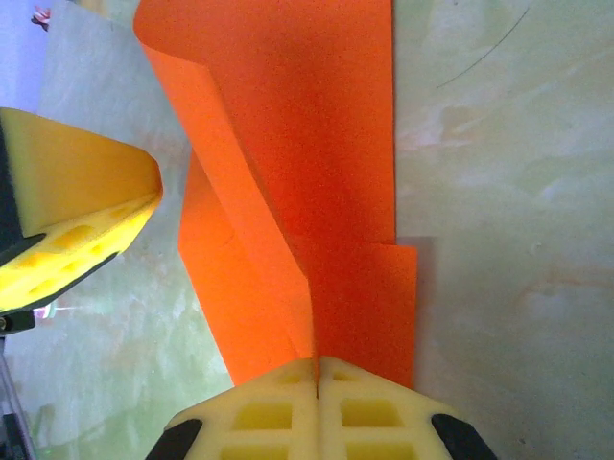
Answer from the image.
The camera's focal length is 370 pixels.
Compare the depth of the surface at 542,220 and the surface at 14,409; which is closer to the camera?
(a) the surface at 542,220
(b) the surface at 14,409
a
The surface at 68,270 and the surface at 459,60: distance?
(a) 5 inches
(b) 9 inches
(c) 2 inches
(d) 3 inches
a
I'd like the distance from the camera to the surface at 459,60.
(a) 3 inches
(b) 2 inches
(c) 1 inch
a
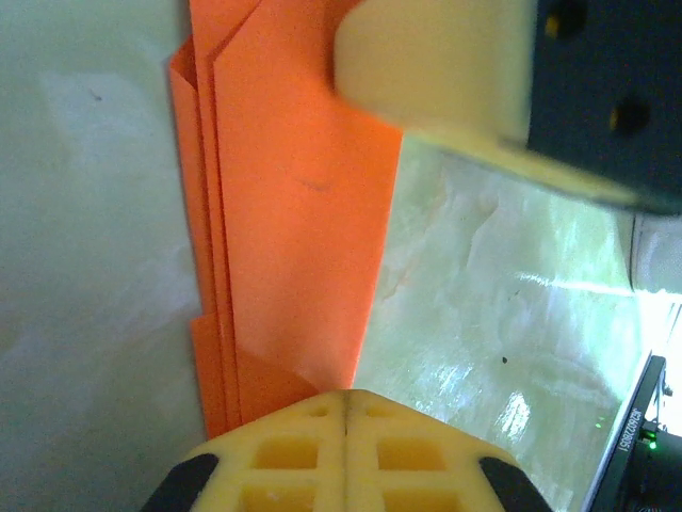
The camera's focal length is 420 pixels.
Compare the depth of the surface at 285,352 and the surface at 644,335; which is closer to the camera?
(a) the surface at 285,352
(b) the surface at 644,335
a
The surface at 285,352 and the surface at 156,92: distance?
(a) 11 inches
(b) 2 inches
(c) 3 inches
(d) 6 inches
b
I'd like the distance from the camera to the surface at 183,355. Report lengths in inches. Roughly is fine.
3 inches.
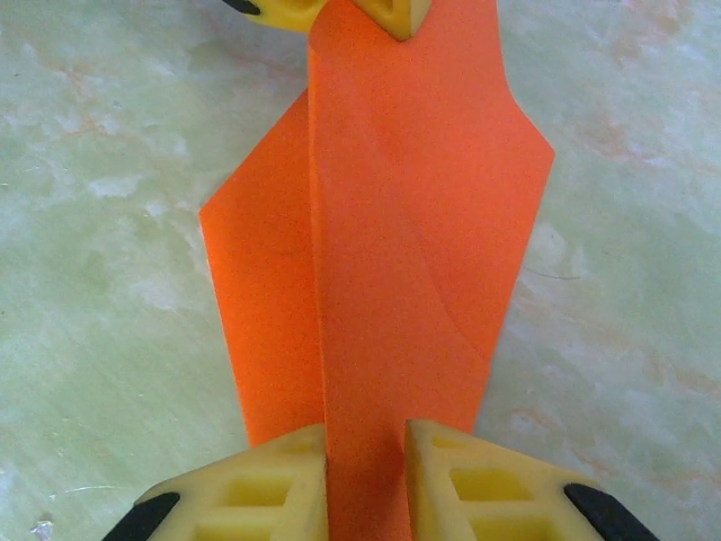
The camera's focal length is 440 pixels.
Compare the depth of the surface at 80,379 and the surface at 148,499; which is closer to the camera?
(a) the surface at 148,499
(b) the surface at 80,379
a
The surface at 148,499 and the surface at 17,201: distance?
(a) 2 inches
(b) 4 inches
b
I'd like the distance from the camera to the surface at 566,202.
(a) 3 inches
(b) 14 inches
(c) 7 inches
c
